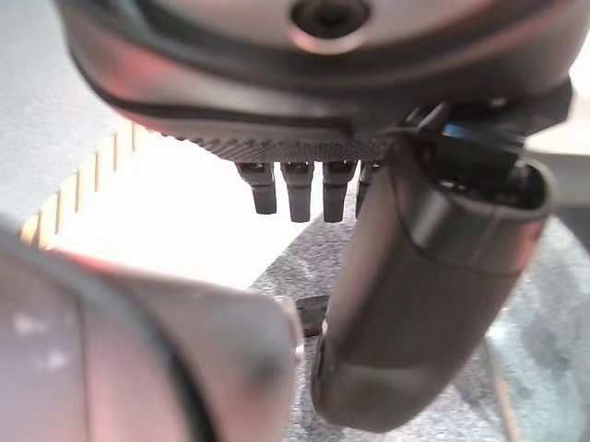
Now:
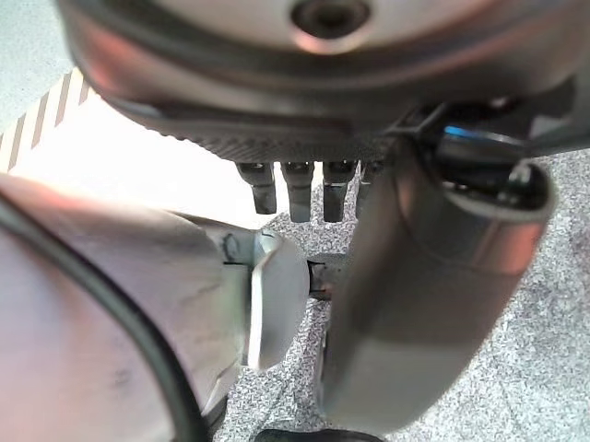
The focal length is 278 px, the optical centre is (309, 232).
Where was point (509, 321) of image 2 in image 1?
hidden
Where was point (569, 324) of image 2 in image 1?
hidden
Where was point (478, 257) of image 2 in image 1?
on the gripper
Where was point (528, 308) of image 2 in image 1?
hidden
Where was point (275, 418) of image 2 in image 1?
out of view
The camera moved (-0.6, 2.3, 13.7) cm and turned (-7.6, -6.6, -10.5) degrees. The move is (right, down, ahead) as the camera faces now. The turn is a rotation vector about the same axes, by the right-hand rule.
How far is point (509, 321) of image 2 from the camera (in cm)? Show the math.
Match in image 1: hidden, so can't triangulate
Depth ≈ 39.1 cm
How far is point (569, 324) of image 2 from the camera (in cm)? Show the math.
Match in image 1: hidden, so can't triangulate
Depth ≈ 38.4 cm
